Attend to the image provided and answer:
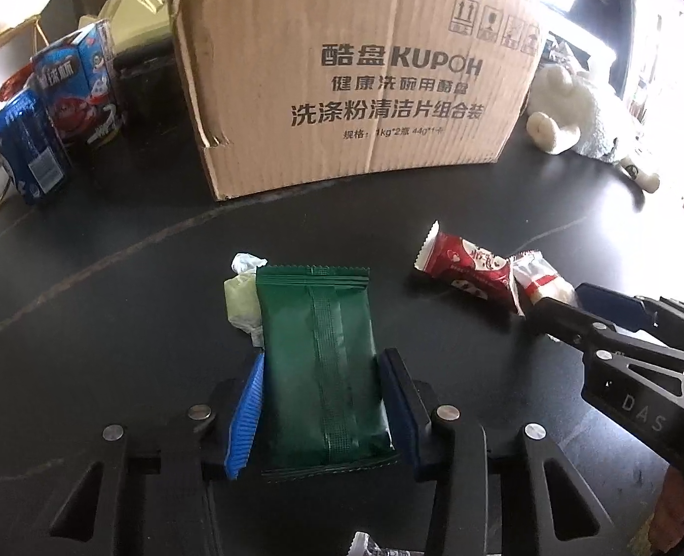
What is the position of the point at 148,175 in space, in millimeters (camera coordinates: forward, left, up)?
(196, 152, 83)

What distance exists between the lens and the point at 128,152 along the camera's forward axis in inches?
8.49

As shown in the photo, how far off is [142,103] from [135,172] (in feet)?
0.347

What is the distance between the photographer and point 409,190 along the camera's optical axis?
198mm

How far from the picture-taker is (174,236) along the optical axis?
0.163 m

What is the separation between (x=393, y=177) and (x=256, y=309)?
136 mm

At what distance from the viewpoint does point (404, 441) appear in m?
0.079

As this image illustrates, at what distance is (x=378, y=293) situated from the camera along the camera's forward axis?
0.497 ft

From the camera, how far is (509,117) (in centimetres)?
18.6

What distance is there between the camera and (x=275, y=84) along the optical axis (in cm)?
12.5

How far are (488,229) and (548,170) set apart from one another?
0.505 feet

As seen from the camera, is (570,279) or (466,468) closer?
(466,468)

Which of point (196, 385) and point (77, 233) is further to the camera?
point (77, 233)

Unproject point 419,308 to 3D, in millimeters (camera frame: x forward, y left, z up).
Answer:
(148, -39, -15)

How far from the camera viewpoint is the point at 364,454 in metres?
0.101

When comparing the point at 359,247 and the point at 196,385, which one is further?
the point at 359,247

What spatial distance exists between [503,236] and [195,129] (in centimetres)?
19.8

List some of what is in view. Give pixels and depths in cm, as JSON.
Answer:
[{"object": "reused dishwasher-detergent cardboard box", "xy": [352, 87], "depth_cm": 13.9}]
